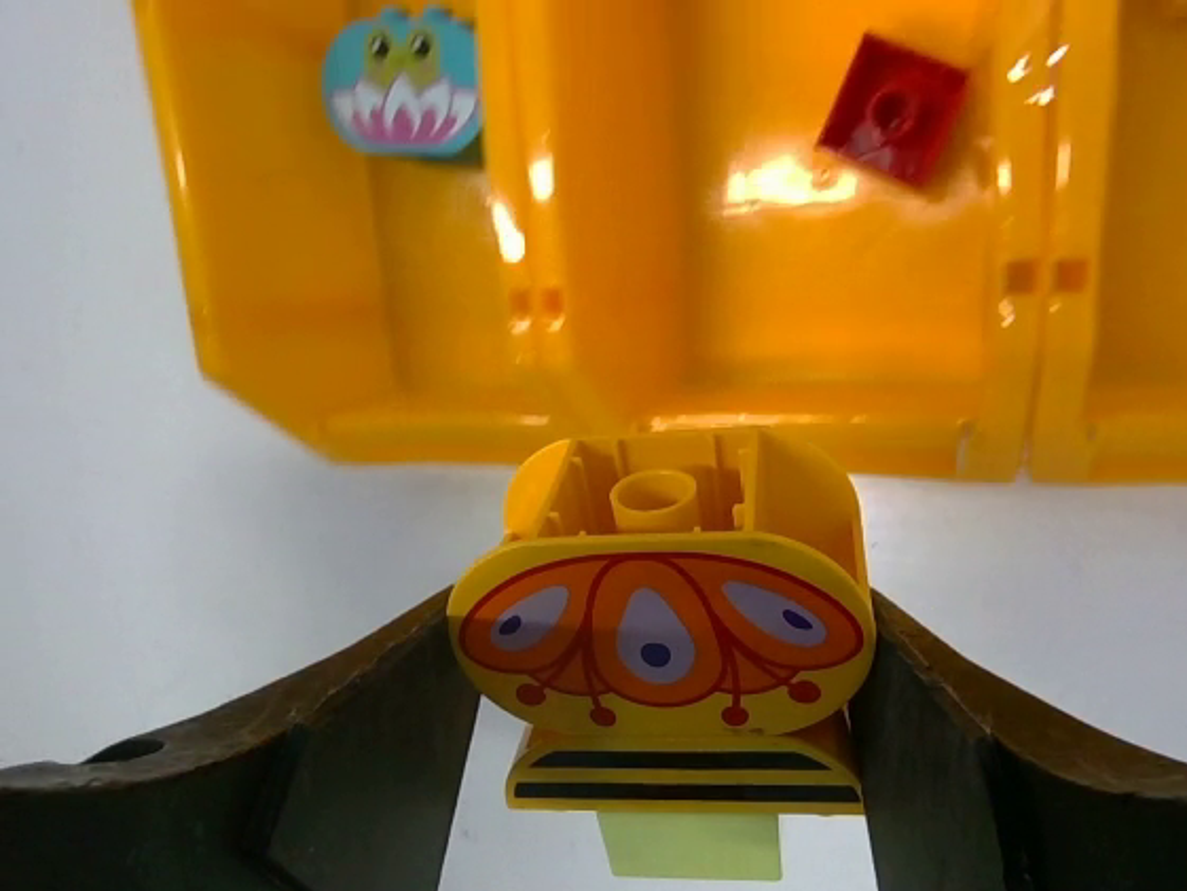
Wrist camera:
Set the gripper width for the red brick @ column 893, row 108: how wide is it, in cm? A gripper closing on the red brick @ column 893, row 108 needs an opening of about 3.2 centimetres.
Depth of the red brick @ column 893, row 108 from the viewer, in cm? Seen from the camera, the red brick @ column 893, row 108 lies at a depth of 22.4 centimetres.
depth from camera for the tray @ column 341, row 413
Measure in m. The tray @ column 341, row 413 has a depth from the camera of 0.291 metres.
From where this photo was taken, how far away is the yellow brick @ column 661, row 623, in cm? From the viewpoint of this photo, the yellow brick @ column 661, row 623 is 11.6 centimetres away.
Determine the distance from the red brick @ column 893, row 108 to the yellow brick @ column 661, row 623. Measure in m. The red brick @ column 893, row 108 and the yellow brick @ column 661, row 623 are 0.174 metres apart.
